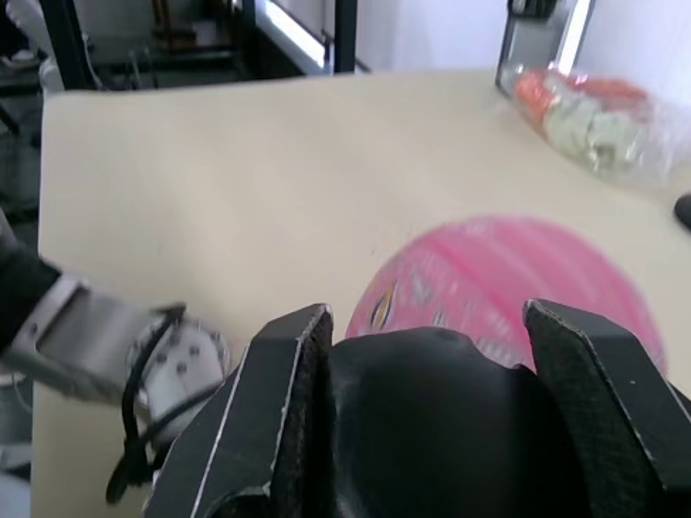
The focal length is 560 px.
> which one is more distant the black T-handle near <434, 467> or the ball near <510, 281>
the ball
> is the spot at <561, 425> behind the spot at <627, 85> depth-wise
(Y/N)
N
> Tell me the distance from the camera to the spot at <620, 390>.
62 mm
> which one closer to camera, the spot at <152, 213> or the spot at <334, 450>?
the spot at <334, 450>
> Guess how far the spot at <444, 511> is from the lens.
63 mm
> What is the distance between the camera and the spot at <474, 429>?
71 mm
